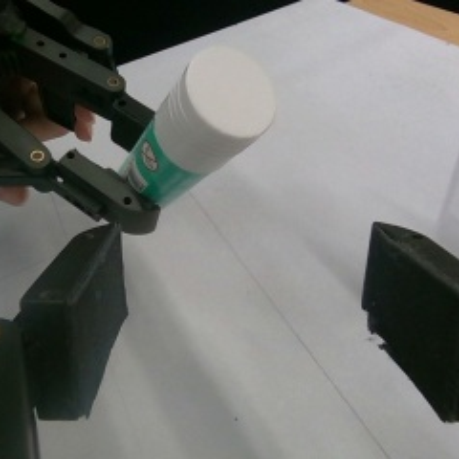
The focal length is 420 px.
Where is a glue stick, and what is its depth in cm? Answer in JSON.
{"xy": [215, 113], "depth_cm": 10.3}
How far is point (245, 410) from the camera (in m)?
0.192
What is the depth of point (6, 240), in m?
0.296
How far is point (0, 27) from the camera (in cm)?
16.4
